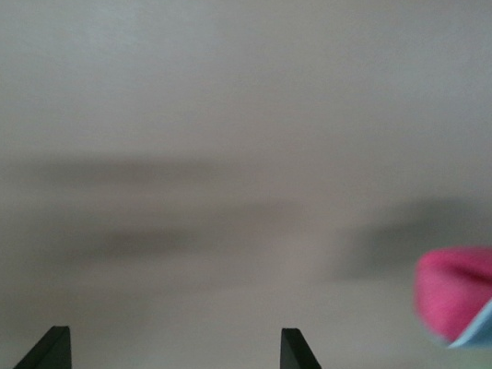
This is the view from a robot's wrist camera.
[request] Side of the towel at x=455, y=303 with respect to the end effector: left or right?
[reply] Right.
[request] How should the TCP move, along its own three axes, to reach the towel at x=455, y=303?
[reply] Right: 28.2 cm / down: 6.5 cm / forward: 20.8 cm.
